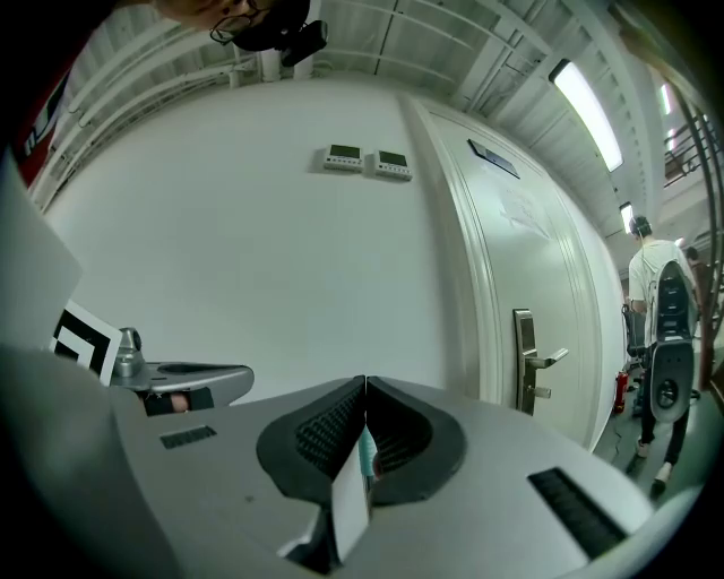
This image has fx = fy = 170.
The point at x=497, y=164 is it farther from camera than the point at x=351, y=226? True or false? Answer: true
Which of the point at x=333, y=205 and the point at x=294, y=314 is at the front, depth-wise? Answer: The point at x=294, y=314 is nearer the lens.
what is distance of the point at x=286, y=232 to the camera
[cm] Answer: Roughly 26.8 centimeters.
